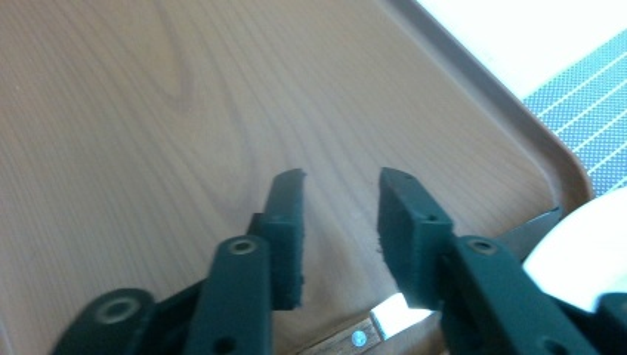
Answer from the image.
Q1. What depth does the camera see the spot at pixel (98, 99) at?
A1. The spot at pixel (98, 99) sits about 0.174 meters away.

Q2. Which is closer to the camera if you compare the spot at pixel (457, 299) and the spot at pixel (577, 284)?
A2. The spot at pixel (457, 299) is closest.

Q3. Tell me if the spot at pixel (179, 232) is farther away than the spot at pixel (429, 221). Reply YES or NO.
A3. YES

Q4. I'd like the distance from the camera to the spot at pixel (521, 218).
A4. Around 0.157 meters.

Q5. Let me check the distance from the spot at pixel (577, 284) to the spot at pixel (429, 221).
A5. Around 0.092 meters, point to point.

Q6. Let me know whether the spot at pixel (546, 255) is farther from the camera than 0.06 meters. Reply YES or NO.
A6. YES

Q7. Say how far the spot at pixel (98, 99) is from the spot at pixel (546, 255).
A7. My estimate is 0.223 meters.

